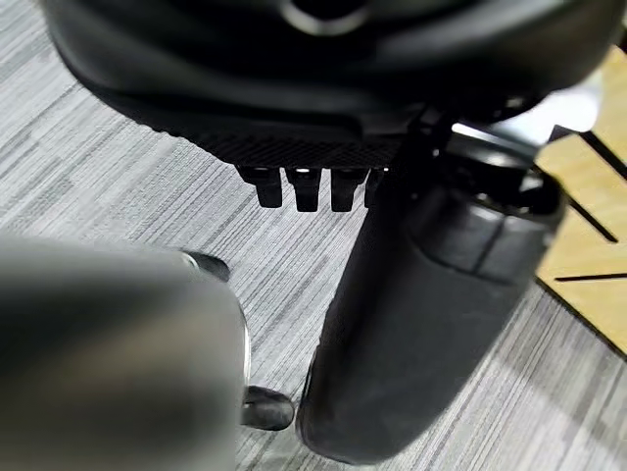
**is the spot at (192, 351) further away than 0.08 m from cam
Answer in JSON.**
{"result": true}

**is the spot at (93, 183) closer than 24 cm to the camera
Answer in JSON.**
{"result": false}

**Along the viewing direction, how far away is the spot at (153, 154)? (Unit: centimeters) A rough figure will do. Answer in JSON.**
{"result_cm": 63}

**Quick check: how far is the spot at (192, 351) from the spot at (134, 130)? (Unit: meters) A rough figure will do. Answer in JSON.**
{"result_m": 0.67}

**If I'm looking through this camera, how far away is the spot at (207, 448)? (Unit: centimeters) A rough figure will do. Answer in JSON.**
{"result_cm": 13}

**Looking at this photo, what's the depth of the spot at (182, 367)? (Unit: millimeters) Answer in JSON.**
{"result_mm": 131}

